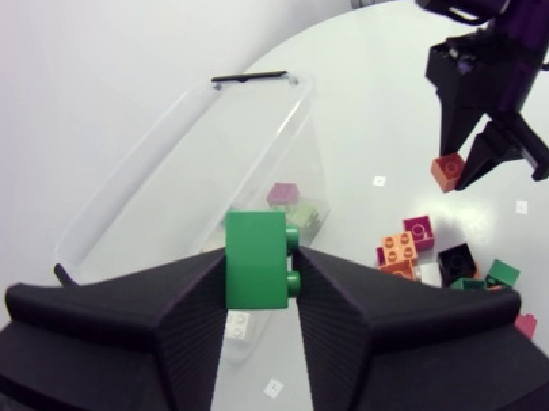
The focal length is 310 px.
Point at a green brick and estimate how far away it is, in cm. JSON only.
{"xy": [255, 248], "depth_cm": 9.2}
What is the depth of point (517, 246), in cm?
24.0
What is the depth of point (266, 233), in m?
0.094
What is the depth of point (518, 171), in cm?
29.3
